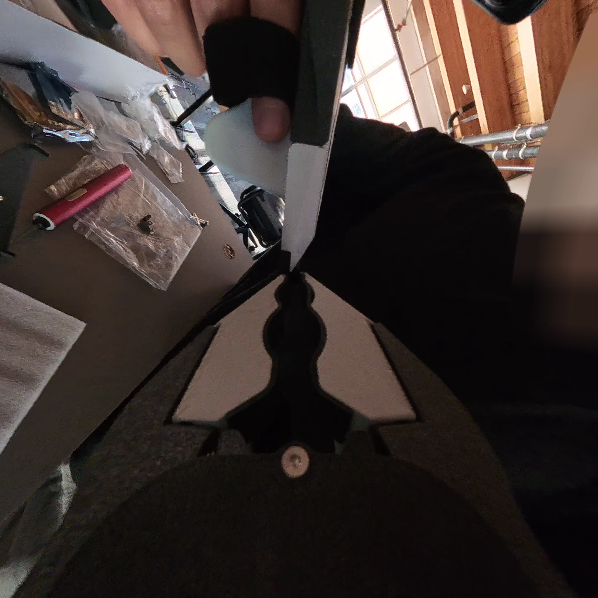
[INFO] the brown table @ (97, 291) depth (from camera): 0.292 m
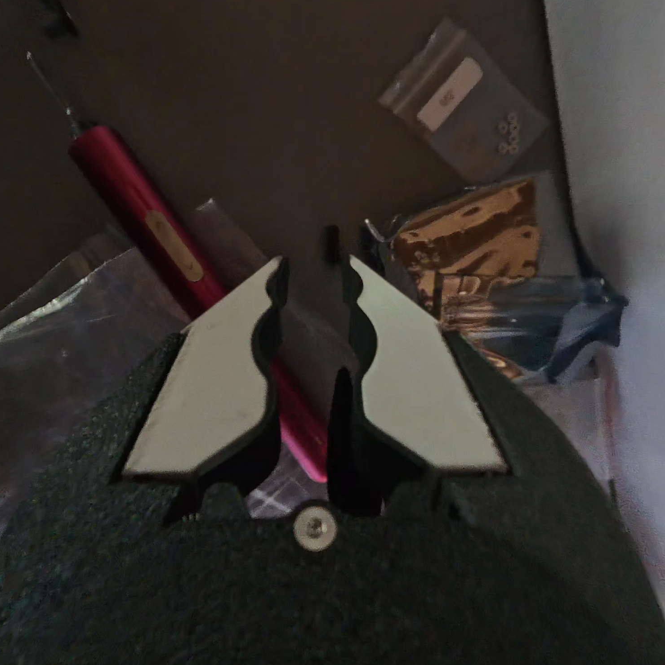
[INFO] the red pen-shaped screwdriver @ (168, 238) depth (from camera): 0.131 m
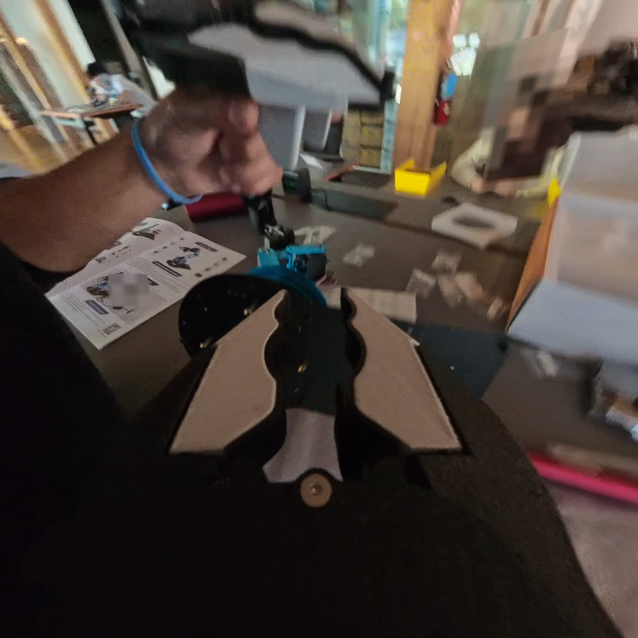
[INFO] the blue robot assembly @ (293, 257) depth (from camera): 0.414 m
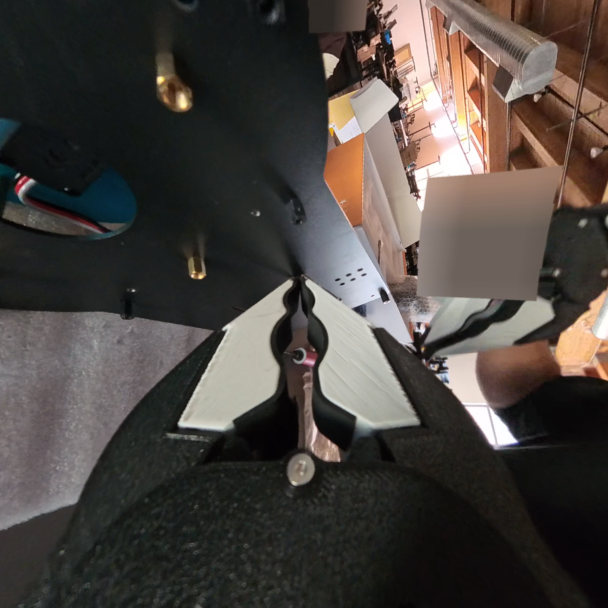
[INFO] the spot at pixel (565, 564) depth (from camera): 0.180 m
